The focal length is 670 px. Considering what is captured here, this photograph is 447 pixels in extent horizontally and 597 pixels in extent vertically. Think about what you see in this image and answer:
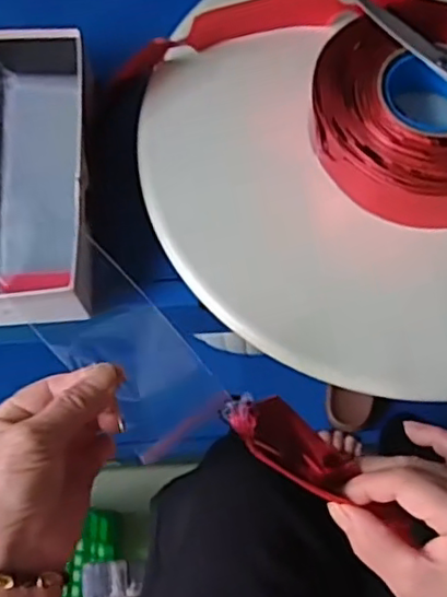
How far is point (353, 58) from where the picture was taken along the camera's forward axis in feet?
1.618

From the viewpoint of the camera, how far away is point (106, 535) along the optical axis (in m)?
0.978

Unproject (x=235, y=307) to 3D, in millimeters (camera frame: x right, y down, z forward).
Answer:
(9, 7, 467)

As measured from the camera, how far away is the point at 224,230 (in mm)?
495

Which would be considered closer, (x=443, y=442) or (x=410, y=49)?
(x=443, y=442)

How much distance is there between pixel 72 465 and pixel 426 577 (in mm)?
186

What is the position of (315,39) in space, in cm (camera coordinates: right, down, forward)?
(7.2, -19.7, 52.6)

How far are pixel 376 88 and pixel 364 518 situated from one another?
0.993 feet

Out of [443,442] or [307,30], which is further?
[307,30]

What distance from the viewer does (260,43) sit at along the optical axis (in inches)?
21.17

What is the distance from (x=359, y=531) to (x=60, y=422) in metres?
0.158

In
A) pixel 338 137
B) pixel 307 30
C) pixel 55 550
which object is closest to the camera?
pixel 55 550

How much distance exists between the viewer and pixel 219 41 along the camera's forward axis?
1.794ft

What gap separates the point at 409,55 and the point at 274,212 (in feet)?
0.484

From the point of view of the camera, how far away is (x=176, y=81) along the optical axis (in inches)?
20.91

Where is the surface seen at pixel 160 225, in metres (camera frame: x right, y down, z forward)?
(-0.045, -0.051, 0.494)

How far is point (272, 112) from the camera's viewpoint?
0.513 metres

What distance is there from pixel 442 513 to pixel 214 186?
0.293 meters

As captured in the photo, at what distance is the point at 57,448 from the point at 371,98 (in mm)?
317

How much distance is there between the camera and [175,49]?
0.541m

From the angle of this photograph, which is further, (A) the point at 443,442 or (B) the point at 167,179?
(B) the point at 167,179

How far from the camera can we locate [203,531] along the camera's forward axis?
50.8 cm

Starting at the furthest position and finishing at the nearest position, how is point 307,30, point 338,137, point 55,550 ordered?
1. point 307,30
2. point 338,137
3. point 55,550
